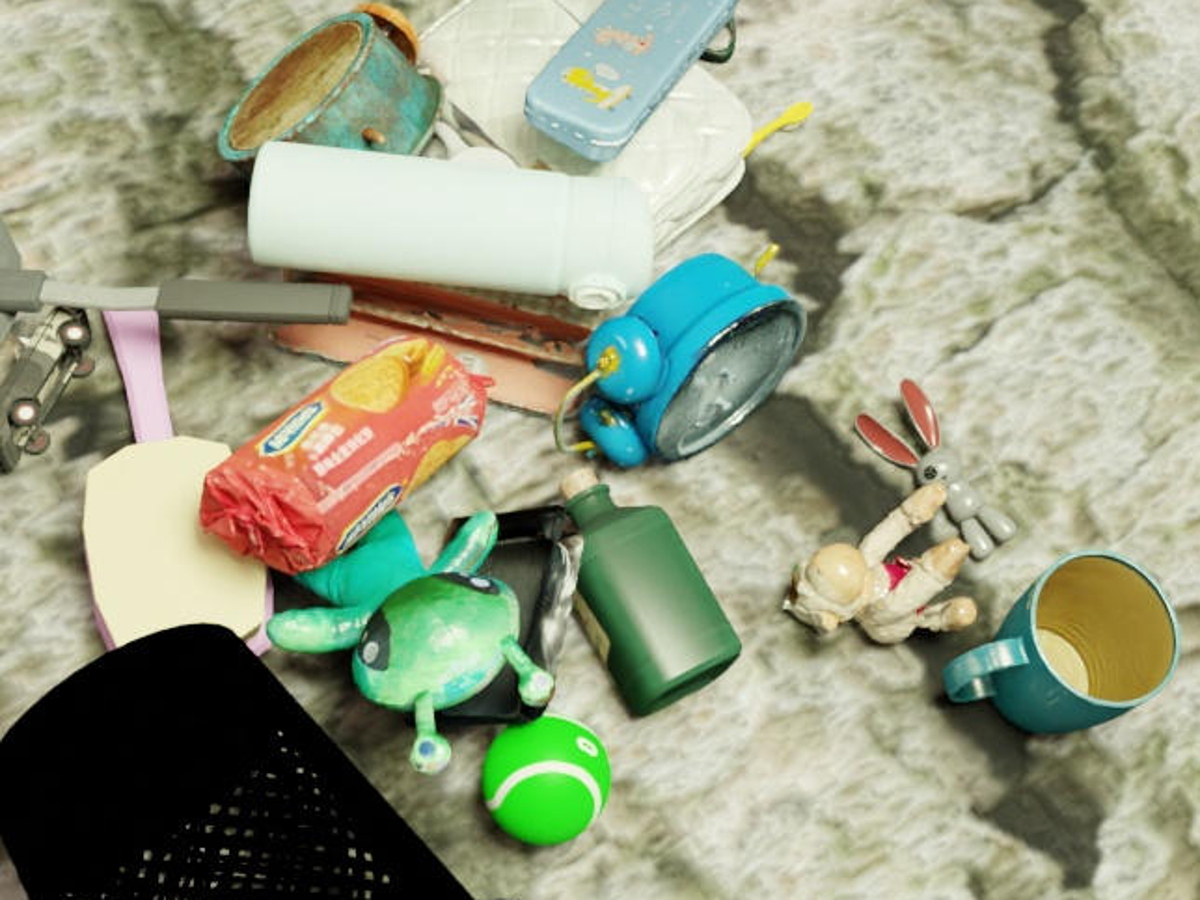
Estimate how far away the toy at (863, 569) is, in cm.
95.1
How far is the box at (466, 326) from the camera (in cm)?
96.9
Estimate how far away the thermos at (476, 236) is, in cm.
89.6
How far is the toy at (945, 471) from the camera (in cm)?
100.2
